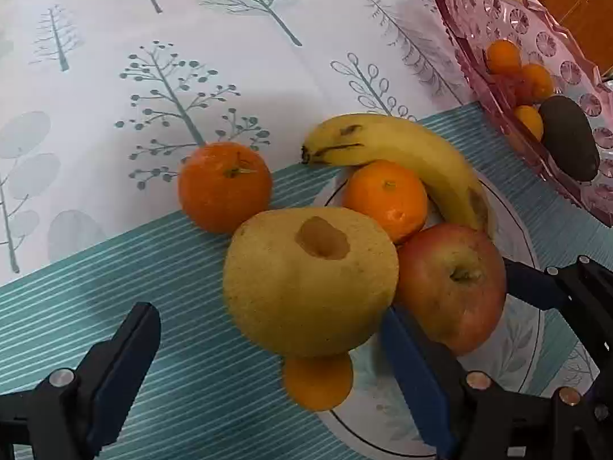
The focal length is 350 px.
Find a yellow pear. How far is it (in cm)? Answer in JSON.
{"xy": [311, 277], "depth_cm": 11.7}
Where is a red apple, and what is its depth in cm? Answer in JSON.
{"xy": [453, 269], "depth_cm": 13.5}
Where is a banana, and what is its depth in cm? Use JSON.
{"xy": [345, 139], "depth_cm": 18.3}
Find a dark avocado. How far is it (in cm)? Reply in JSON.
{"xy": [557, 118], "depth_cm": 21.1}
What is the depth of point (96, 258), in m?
0.165
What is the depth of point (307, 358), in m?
0.140
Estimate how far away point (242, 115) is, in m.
0.207
